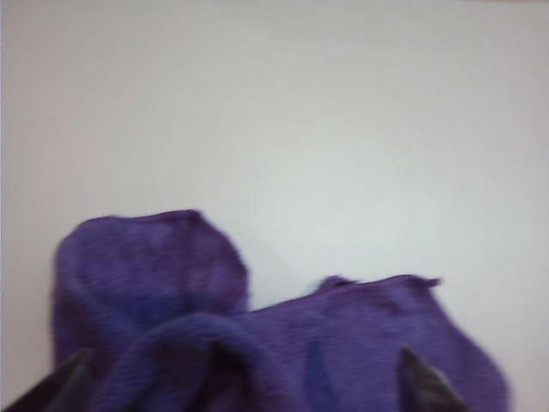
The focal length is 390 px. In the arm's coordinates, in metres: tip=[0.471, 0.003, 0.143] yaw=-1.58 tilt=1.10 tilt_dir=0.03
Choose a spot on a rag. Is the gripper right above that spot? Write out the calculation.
Rag: pixel (283, 335)
Spot straight below the gripper: (259, 391)
Error right in the image ≈ 0.006 m
Error up in the image ≈ 0.025 m
Image right, in the arm's axes = (cos(yaw), sin(yaw)) = (cos(-1.58), sin(-1.58)) = (-0.009, -1.000)
Image up, in the arm's axes = (-sin(yaw), cos(yaw)) = (1.000, -0.009)
Move = error right × image right + error up × image up = 0.006 × (-0.009, -1.000) + 0.025 × (1.000, -0.009) = (0.025, -0.006) m
Target = tip + move = (0.471, 0.003) + (0.025, -0.006) = (0.496, -0.003) m
Distance to move = √(0.025² + (-0.006)²) = 0.026 m
Lined up (within 0.02 m)? 0.026 ≥ 0.02, so no
